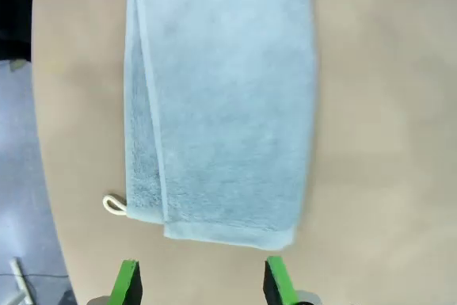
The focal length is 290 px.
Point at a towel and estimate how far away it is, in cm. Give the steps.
Location: (219, 117)
Opposite edges: (124, 123), (314, 123)
Span in pixels = 314 − 124 = 190 px
True span ≈ 18.9 cm
Distance from the camera = focal length × true span ÷ span in pixels = 290 × 18.9 ÷ 190 = 28.8 cm
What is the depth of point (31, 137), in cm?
127.3
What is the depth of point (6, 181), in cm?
138.7
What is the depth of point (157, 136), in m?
0.28
